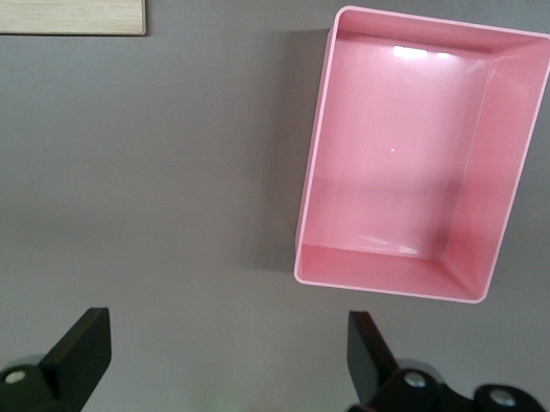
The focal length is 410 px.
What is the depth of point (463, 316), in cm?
61.5
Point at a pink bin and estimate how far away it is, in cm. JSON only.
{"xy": [429, 101], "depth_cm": 54.0}
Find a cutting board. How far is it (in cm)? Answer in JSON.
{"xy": [30, 5], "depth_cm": 50.4}
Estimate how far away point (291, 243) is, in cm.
59.0
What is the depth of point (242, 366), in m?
0.637
